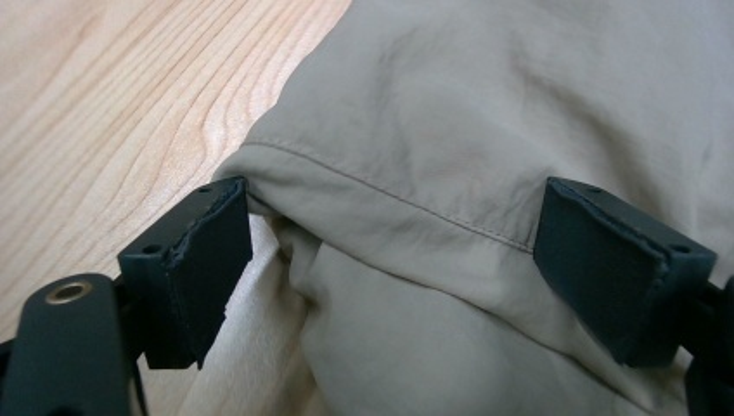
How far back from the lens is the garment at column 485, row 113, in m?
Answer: About 0.109 meters.
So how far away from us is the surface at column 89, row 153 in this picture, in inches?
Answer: About 4.9 inches.
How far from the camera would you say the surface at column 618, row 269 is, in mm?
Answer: About 73 millimeters.
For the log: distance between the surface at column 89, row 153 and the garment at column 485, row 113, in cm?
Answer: About 12.9 centimeters.
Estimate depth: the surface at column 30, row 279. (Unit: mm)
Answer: About 110 millimeters.
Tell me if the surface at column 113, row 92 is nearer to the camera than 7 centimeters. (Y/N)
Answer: N.
